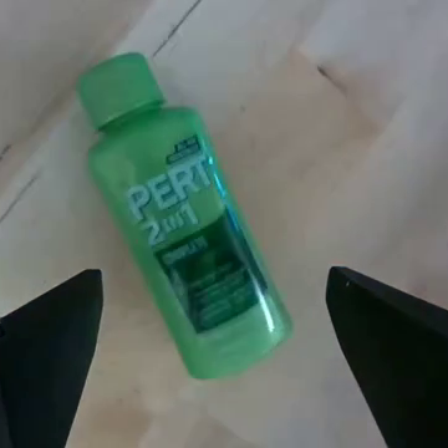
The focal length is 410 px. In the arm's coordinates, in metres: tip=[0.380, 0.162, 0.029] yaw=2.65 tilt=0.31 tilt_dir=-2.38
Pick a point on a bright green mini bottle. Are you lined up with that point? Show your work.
Bright green mini bottle: pixel (181, 269)
Spot straight below the gripper: (219, 284)
Offset right in the picture ≈ -0.010 m
Offset up in the picture ≈ 0.005 m
Picture right, in the arm's axes = (cos(yaw), sin(yaw)) = (cos(2.65), sin(2.65)) = (-0.882, 0.472)
Picture up, in the arm's axes = (-sin(yaw), cos(yaw)) = (-0.472, -0.882)
Move = offset right · picture right + offset up · picture up = -0.010 · (-0.882, 0.472) + 0.005 · (-0.472, -0.882) = (0.006, -0.009) m
Goal = tip + move = (0.380, 0.162) + (0.006, -0.009) = (0.386, 0.153) m
Length of the move = √(0.006² + (-0.009)²) = 0.011 m
Lined up (within 0.02 m)? 0.011 < 0.02, so yes
